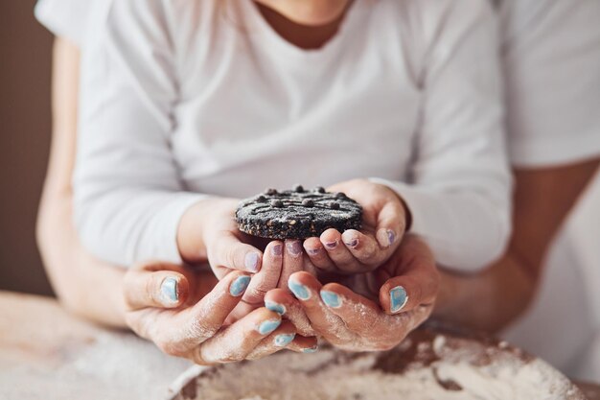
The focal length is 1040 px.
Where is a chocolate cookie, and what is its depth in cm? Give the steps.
Pixel: (297, 213)
Edge pixels: (236, 216), (361, 210)
Size in pixels = sqrt((361 - 236)^2 + (216 - 210)^2) = 125 px
True size: about 7.4 cm
Depth = focal length * true size / size in pixels = 1040 * 7.4 / 125 = 61.6 cm
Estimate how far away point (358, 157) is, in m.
0.788
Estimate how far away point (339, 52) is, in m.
0.788
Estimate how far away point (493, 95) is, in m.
0.827
